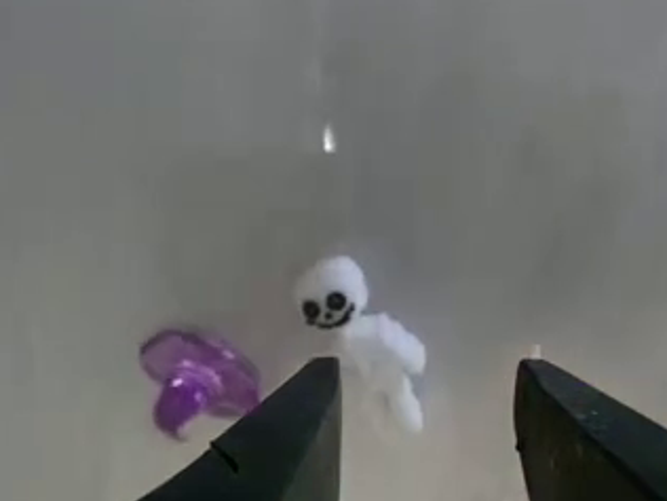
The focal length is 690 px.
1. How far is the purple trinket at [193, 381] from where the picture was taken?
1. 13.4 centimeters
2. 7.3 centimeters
1. 13.4 centimeters
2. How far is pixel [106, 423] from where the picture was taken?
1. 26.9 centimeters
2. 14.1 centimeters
2. 14.1 centimeters
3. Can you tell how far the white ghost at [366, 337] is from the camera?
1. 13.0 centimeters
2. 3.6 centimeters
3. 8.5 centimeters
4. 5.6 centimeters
1. 13.0 centimeters
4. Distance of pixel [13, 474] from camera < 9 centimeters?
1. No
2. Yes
1. No
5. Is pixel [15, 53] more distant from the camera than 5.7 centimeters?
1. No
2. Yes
2. Yes
